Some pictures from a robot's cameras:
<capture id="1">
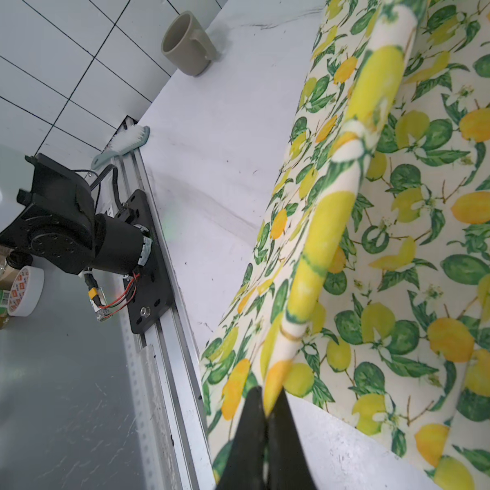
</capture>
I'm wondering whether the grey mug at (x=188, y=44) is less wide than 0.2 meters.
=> yes
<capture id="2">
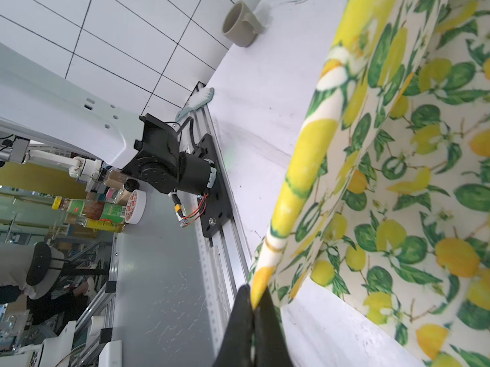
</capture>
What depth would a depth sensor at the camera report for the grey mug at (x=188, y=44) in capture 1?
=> 0.377 meters
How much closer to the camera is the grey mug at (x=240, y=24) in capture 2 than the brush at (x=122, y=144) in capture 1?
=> 0.062 meters
